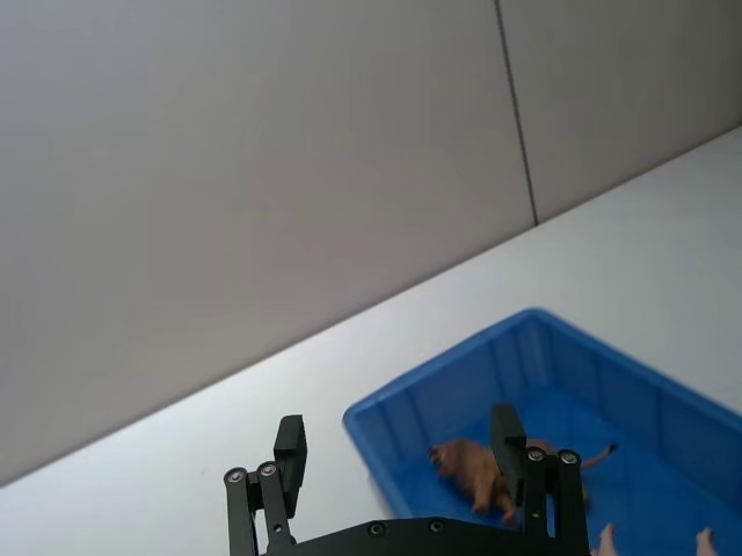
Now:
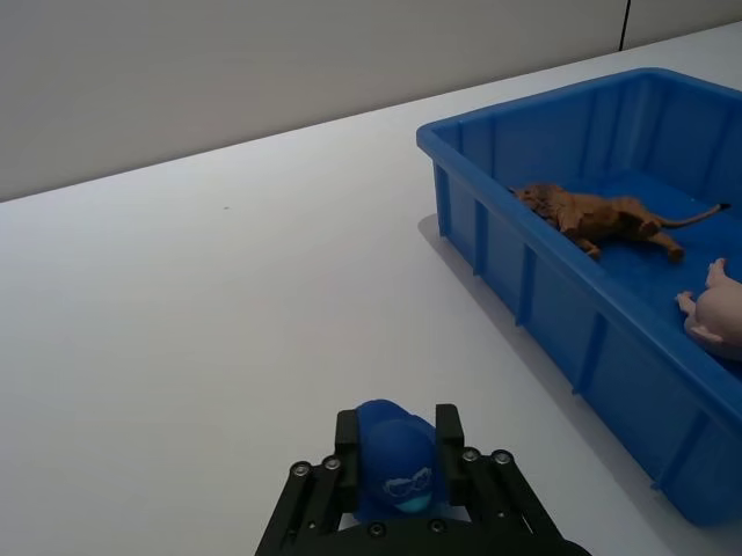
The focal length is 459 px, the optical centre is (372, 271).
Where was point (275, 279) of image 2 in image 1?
out of view
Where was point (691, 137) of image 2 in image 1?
[579, 369]
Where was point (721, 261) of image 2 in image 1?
[610, 527]
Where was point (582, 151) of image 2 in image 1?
[497, 384]
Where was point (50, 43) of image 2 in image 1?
[45, 349]
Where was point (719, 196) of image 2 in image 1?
[615, 420]
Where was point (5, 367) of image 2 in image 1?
out of view
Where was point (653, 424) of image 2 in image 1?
out of view
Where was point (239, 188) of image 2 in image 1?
[215, 447]
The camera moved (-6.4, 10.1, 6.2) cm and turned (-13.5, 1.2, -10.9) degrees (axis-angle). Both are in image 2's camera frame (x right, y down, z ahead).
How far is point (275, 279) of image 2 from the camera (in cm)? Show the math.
Same point in image 1: out of view, so can't triangulate
Depth ≈ 28.8 cm
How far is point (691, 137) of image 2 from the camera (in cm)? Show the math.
Same point in image 1: (579, 369)
Lens distortion: small
Without the rotation = (579, 369) rotated by (13.5, -1.2, 10.9) degrees = (550, 294)
Shift in y = 294 - 137 = 157 px
Pixels from centre = 294 - 271 = 23 px
Depth = (focal length × move down - pixels from centre × move ahead) / shift = (459 × 10.1 - 23 × 6.2) / 157 = (4635.9 - 142.6) / 157 = 4493.3 / 157 = 28.6 cm
